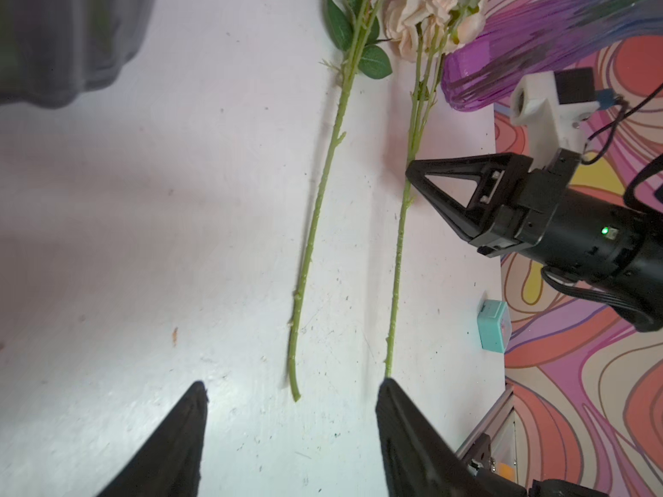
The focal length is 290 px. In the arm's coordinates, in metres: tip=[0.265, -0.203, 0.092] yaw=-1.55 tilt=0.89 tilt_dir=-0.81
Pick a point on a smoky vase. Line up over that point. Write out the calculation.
Smoky vase: pixel (10, 41)
Where the gripper would land: (183, 348)
Gap right in the picture ≈ -0.071 m
Gap up in the picture ≈ 0.096 m
Picture right, in the arm's axes = (cos(yaw), sin(yaw)) = (cos(-1.55), sin(-1.55)) = (0.021, -1.000)
Picture up, in the arm's axes = (-sin(yaw), cos(yaw)) = (1.000, 0.021)
Move = gap right × picture right + gap up × picture up = -0.071 × (0.021, -1.000) + 0.096 × (1.000, 0.021) = (0.095, 0.073) m
Target = tip + move = (0.265, -0.203) + (0.095, 0.073) = (0.360, -0.130) m
Length of the move = √(0.095² + 0.073²) = 0.120 m
Lined up before moving (within 0.02 m)? 0.120 ≥ 0.02, so no
